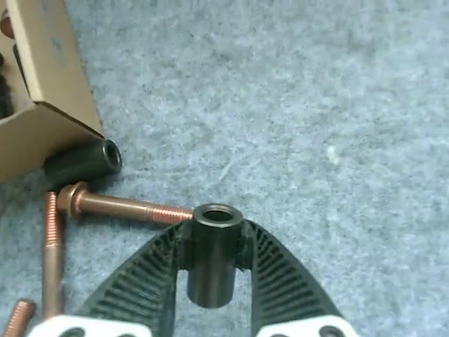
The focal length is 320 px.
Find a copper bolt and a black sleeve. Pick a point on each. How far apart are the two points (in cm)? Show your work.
Copper bolt: pixel (127, 205), depth ≈ 15.9 cm
Black sleeve: pixel (212, 263), depth ≈ 10.6 cm
Difference in the image plane ≈ 4.8 cm
Depth difference = 15.9 − 10.6 = 5.3 cm
Total distance = √(difference in the image plane² + depth difference²) = √(4.8² + 5.3²) = 7.2 cm
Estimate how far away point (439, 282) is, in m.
0.141
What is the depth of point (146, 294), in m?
0.081
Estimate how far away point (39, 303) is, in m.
0.164
